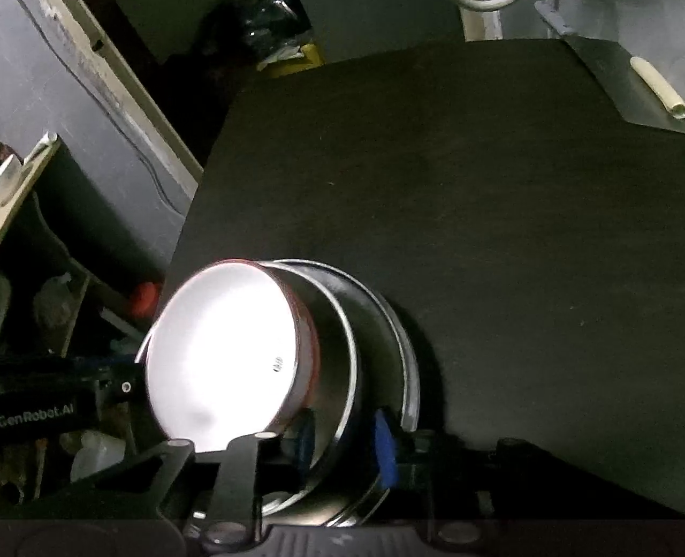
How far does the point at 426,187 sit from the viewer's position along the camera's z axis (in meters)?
0.28

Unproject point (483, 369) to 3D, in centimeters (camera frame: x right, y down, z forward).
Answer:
(7.6, 4.8, 20.0)

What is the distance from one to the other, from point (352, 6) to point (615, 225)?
96.2 cm

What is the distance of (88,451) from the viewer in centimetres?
82.9

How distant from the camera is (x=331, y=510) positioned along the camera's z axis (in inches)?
5.74

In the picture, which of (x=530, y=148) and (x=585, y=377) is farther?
(x=530, y=148)

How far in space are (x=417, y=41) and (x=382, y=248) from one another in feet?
3.16

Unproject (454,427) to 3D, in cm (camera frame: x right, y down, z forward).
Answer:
(5.7, 7.5, 18.8)

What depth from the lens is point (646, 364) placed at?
0.17m

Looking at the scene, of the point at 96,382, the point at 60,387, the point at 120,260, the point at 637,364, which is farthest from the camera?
the point at 120,260

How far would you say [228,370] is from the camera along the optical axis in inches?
6.04

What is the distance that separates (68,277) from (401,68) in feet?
3.58

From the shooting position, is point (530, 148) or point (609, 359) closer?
point (609, 359)

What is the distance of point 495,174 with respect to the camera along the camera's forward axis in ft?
0.89

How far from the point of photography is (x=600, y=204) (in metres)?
0.23

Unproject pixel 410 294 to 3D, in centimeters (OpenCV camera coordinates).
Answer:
(4.1, 0.9, 23.8)

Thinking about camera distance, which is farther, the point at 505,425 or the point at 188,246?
the point at 188,246

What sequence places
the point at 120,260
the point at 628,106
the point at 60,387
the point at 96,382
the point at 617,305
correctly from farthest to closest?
the point at 120,260 → the point at 628,106 → the point at 617,305 → the point at 96,382 → the point at 60,387

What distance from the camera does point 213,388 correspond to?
151 mm

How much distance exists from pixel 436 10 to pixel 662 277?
0.98 metres

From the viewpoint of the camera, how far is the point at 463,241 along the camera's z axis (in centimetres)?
24.8

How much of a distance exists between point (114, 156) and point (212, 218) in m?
0.71

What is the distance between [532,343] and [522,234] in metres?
0.07
